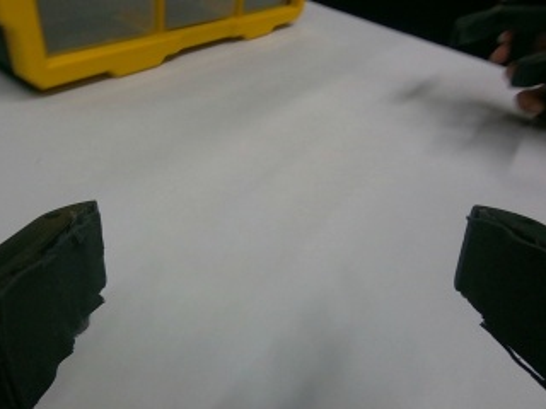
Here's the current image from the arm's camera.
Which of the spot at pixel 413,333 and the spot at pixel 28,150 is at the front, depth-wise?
The spot at pixel 413,333 is in front.
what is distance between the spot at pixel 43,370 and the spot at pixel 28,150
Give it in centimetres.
approx 19.9 cm
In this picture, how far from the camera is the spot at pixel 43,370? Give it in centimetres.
Looks like 6.4 cm.
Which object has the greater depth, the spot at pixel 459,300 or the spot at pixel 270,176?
It's the spot at pixel 270,176.
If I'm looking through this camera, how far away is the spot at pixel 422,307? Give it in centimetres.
Close to 19.7 cm.
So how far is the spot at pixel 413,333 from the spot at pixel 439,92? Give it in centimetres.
Just about 33.6 cm.
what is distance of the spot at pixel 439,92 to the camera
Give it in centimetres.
Around 43.5 cm.
